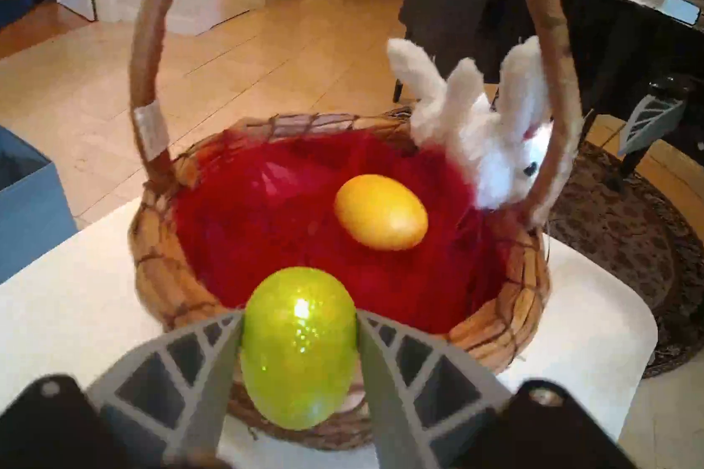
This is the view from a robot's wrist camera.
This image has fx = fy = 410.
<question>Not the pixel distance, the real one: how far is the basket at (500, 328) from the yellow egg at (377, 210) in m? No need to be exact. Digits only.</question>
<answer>0.08</answer>
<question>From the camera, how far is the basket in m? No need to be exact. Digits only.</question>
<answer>0.18</answer>
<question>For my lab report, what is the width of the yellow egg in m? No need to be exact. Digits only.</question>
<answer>0.05</answer>
